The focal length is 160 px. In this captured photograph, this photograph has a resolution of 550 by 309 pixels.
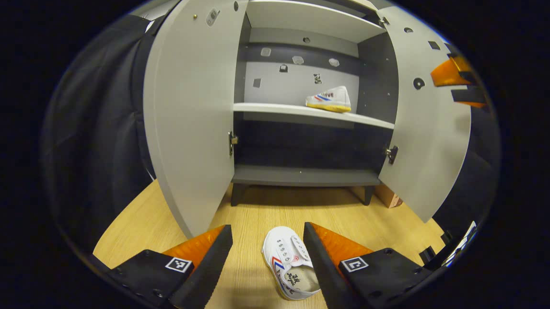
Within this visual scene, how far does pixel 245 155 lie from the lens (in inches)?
20.78

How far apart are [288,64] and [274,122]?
0.299m

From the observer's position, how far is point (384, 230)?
0.326 m

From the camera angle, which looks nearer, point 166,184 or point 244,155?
point 166,184

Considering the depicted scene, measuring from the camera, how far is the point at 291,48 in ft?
1.665

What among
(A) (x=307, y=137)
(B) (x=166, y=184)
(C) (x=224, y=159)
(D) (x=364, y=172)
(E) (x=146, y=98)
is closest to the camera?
(E) (x=146, y=98)

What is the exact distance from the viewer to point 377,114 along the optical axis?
0.485 meters

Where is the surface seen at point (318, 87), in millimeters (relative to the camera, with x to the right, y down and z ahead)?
(195, -332, 597)

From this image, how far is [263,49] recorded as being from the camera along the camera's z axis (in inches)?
19.71

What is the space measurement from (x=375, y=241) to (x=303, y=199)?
0.288m

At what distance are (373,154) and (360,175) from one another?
0.125m

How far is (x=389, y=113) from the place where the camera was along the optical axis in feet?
1.327

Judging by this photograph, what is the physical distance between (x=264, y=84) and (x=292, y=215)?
0.565 metres

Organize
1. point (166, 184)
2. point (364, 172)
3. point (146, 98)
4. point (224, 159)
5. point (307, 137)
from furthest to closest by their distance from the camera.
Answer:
point (307, 137) → point (364, 172) → point (224, 159) → point (166, 184) → point (146, 98)

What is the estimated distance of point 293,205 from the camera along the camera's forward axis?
0.445m

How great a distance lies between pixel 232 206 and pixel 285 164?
0.221 metres

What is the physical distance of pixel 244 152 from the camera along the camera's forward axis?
0.554 metres

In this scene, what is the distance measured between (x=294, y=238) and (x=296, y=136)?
0.474 m

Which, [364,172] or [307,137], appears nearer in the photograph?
[364,172]

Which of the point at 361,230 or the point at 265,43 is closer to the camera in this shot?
the point at 361,230

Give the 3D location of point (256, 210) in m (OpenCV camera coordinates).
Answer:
(-0.051, 0.183, 0.411)

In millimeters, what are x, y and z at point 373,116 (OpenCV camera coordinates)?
(400, -174, 509)

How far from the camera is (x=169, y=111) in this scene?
111 mm
